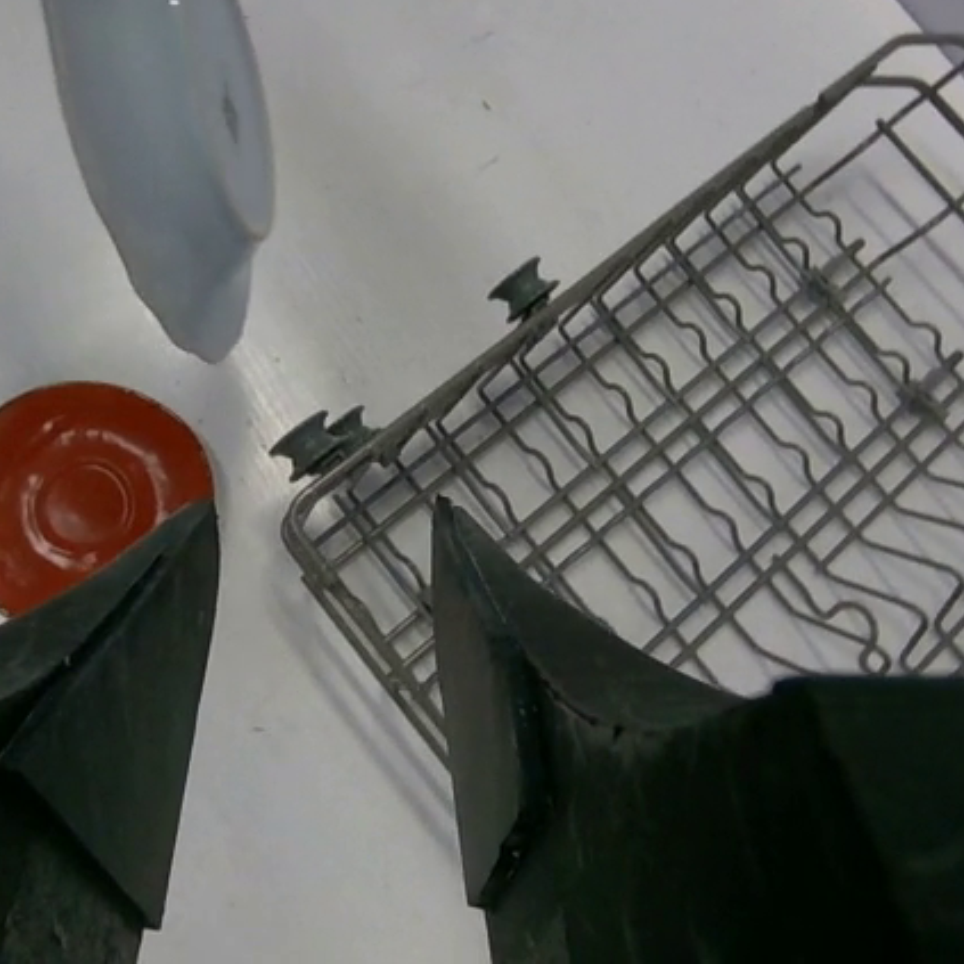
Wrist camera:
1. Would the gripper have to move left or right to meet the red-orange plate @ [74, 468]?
left
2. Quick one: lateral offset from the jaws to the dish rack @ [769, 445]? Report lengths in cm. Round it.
right by 23 cm
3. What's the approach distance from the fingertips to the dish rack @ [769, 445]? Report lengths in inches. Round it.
8 in
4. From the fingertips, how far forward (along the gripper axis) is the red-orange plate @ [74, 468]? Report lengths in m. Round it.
0.17 m
